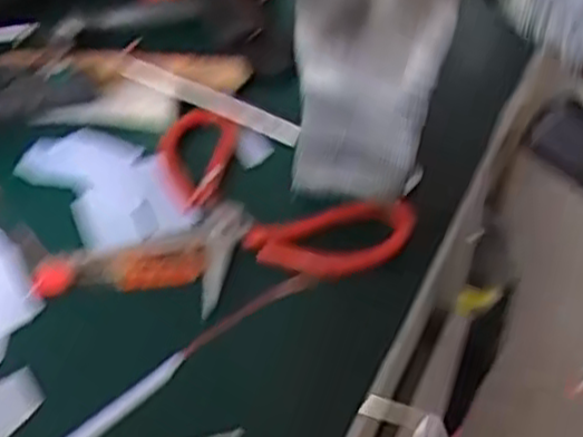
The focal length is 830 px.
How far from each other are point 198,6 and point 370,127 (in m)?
0.201

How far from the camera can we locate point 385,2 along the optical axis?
0.402m

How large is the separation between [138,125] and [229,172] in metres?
0.065

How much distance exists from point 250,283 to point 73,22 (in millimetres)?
245

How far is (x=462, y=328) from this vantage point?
85.1 centimetres

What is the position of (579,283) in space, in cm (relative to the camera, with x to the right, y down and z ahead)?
(39.9, 9.1, 116.3)

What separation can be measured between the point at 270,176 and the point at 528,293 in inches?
30.54

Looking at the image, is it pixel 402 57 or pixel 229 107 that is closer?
pixel 402 57

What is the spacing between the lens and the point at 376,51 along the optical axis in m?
0.410

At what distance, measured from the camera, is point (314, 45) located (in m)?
0.420

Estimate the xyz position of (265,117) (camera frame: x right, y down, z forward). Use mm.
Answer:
(-16, -61, 503)

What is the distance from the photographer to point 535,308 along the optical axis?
1216 millimetres

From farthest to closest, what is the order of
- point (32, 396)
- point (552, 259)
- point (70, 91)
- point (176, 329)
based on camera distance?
point (552, 259) > point (70, 91) > point (176, 329) > point (32, 396)

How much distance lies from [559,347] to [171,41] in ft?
2.960

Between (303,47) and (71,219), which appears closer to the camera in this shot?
(303,47)

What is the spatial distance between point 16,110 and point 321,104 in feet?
0.592

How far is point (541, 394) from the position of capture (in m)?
1.346

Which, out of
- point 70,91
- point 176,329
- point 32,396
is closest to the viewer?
point 32,396

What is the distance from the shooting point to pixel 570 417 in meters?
1.358

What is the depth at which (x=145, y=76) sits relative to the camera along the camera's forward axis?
0.522 m

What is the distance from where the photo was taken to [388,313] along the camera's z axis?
0.620m

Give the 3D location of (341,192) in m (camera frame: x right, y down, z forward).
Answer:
(0.027, -0.014, 0.442)
